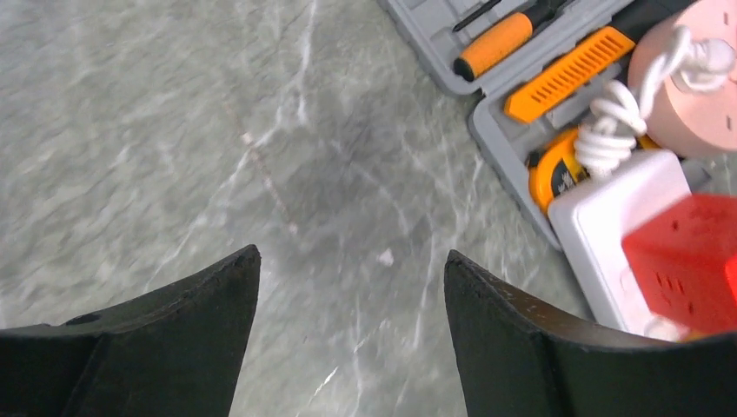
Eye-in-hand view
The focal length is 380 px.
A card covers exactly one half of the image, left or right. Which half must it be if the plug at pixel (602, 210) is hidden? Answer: Right.
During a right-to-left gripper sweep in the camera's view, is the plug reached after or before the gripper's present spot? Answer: Before.
